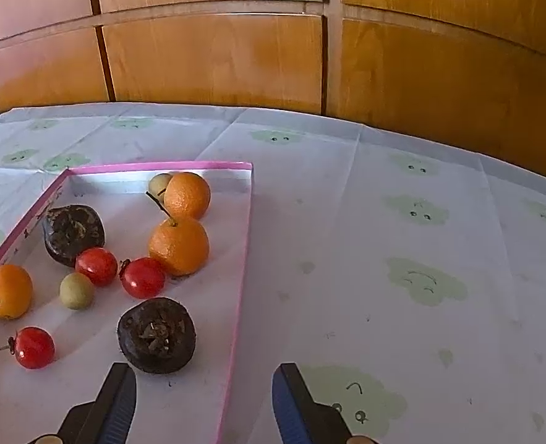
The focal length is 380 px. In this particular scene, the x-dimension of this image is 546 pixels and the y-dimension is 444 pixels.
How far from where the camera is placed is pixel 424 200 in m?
0.362

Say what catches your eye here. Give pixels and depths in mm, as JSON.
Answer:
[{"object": "shallow pink-rimmed tray", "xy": [234, 285], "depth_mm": 251}]

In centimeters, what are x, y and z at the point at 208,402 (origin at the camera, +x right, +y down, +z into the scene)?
(-3.2, 9.4, 18.0)

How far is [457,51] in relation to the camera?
0.429 metres

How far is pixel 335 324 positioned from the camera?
9.22 inches

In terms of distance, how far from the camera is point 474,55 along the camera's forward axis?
1.384ft

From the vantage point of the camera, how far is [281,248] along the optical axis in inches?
11.46

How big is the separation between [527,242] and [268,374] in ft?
0.970

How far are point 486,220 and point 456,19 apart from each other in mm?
266

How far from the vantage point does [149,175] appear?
33.7 cm

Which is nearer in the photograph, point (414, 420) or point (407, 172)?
point (414, 420)

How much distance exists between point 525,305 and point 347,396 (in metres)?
0.181

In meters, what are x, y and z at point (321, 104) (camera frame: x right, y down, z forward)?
(0.074, -0.171, 0.537)

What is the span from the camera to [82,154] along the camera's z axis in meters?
0.420

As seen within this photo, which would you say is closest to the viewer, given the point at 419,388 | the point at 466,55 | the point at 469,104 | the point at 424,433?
the point at 424,433

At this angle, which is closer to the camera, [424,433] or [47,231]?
[424,433]

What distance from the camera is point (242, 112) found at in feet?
1.706

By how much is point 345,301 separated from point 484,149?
388 millimetres
